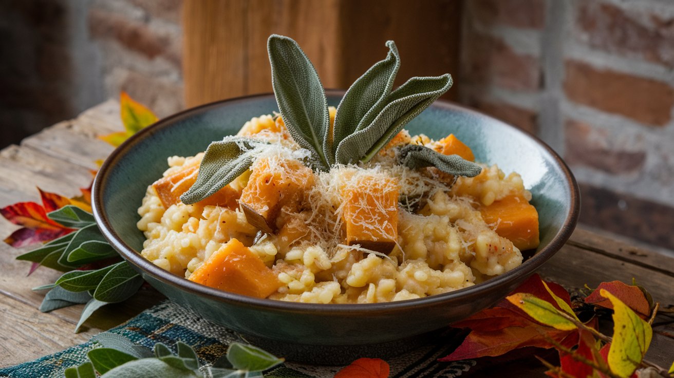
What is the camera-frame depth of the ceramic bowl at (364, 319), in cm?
74.2
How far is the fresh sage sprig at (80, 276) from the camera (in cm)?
76.1
